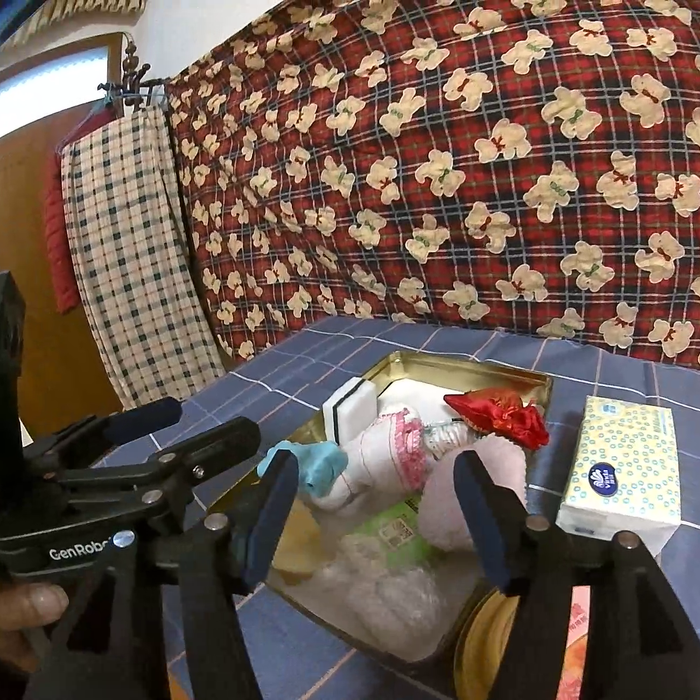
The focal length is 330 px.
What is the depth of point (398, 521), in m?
0.210
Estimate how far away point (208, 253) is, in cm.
83.4
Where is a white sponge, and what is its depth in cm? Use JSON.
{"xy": [351, 408], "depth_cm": 29.3}
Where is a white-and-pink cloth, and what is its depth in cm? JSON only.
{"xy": [382, 458], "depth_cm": 21.7}
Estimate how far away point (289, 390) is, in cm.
45.2
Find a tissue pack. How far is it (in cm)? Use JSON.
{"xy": [624, 468], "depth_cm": 17.3}
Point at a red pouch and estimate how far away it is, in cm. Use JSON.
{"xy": [499, 414], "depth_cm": 23.9}
